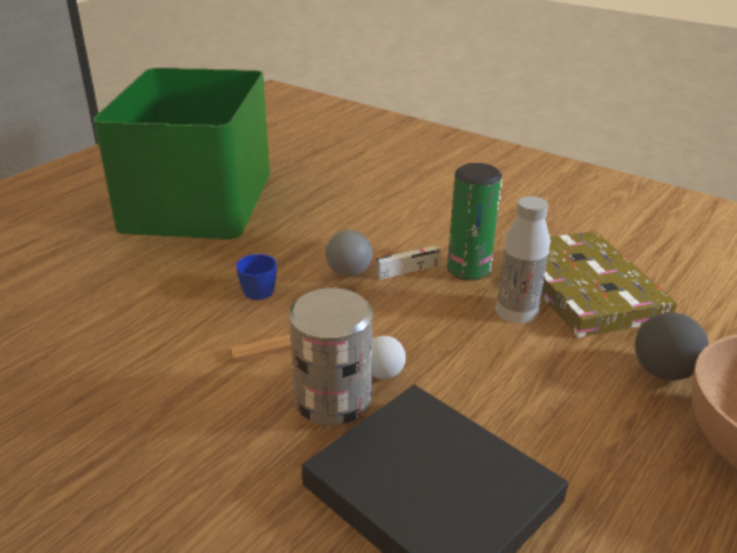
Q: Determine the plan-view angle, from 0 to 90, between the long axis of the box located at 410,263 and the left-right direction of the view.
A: 24 deg
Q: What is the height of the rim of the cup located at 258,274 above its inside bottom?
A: 3cm
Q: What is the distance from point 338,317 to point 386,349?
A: 9cm
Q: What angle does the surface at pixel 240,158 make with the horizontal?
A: 90 deg
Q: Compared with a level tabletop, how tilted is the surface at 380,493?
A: 0 deg
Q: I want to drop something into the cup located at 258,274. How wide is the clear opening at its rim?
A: 4cm
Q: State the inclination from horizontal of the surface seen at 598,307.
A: 2 deg
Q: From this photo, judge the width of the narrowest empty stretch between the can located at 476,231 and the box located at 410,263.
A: 1cm
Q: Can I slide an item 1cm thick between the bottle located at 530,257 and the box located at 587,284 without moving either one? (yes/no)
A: Yes
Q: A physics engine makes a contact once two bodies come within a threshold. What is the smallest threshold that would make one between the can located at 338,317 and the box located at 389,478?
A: 2cm
